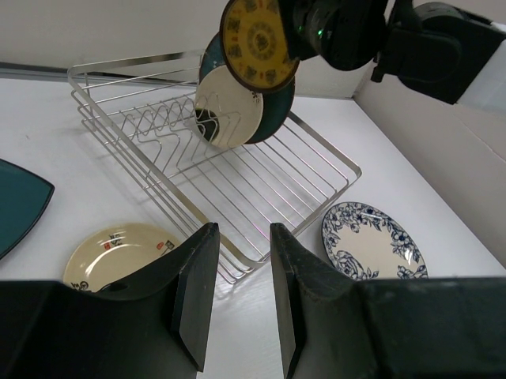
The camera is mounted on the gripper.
Which sideways move, left or right, lines the gripper up with the small cream plate at pixel (236, 106)?
A. left B. right
Answer:
A
what's the camera-frame offset from the small cream plate at pixel (236, 106) to the yellow patterned plate at pixel (254, 41) (left/right, up/down, forward/back)?
A. 3.3 centimeters to the right / 7.8 centimeters up / 8.1 centimeters back B. 3.3 centimeters to the left / 7.8 centimeters up / 8.1 centimeters back C. 3.3 centimeters to the right / 7.8 centimeters down / 8.1 centimeters back D. 3.3 centimeters to the left / 7.8 centimeters down / 8.1 centimeters back
Answer:
A
